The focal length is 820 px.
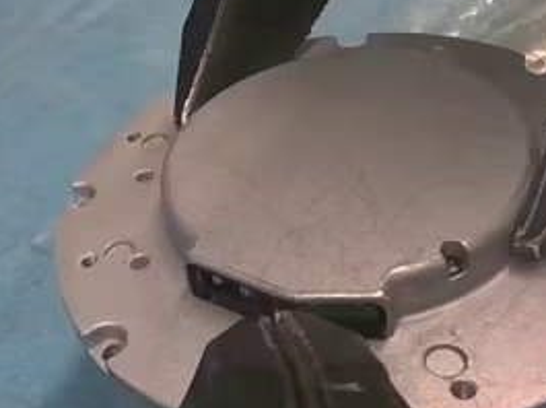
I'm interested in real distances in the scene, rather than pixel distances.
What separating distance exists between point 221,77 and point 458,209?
0.183 feet

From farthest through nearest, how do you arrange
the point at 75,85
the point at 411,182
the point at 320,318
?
the point at 75,85 > the point at 411,182 > the point at 320,318

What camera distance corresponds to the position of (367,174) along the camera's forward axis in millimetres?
123

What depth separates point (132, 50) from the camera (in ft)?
0.83

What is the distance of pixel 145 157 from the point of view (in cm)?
14.7

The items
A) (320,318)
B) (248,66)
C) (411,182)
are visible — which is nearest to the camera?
(320,318)

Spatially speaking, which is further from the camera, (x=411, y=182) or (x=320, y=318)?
(x=411, y=182)

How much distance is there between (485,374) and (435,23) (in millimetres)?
167

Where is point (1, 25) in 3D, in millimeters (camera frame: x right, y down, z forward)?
(-93, -61, 275)

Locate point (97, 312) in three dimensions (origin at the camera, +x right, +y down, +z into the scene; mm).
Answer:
(-26, 16, 118)

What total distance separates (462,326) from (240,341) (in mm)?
33

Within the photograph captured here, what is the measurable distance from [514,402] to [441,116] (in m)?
0.05

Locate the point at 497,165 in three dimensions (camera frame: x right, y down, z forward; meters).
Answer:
(0.032, -0.005, 0.120)

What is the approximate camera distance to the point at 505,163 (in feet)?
0.39

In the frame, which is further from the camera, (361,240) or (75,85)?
(75,85)

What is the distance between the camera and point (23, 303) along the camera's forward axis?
0.551 feet

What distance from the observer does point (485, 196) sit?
4.55 inches

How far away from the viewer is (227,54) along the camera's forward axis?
0.15 meters

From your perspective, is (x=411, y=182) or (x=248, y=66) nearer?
(x=411, y=182)

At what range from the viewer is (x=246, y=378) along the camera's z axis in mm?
81

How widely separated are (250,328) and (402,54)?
69 mm

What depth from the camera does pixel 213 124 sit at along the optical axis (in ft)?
0.46

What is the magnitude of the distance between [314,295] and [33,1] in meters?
0.22
